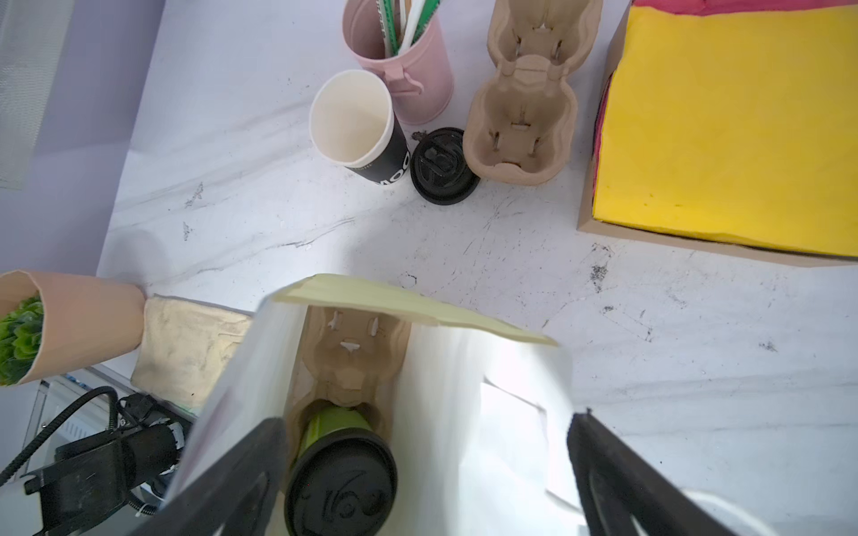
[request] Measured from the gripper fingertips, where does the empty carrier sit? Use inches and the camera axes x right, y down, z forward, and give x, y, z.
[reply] (4.5, -7.6, 9.7)
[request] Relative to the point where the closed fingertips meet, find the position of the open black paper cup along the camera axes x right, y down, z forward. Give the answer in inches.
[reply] (-2.9, -7.5, 9.5)
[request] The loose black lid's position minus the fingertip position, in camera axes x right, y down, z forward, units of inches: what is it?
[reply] (0.9, -6.0, 10.5)
